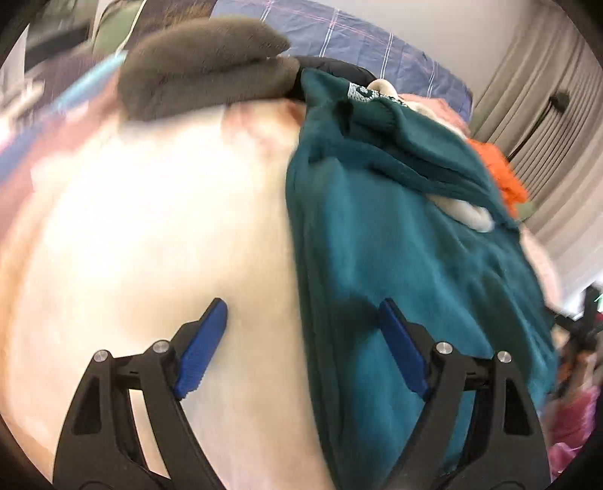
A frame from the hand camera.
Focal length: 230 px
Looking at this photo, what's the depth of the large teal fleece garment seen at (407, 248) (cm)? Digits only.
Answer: 14.2
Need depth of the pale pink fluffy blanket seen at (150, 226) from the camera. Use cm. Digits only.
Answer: 13.5
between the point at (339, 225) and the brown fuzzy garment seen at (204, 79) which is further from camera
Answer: brown fuzzy garment seen at (204, 79)
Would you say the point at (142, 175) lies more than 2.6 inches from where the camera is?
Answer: Yes.
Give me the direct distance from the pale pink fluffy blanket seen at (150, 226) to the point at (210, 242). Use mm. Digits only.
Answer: 48
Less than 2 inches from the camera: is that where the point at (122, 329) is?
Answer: No.
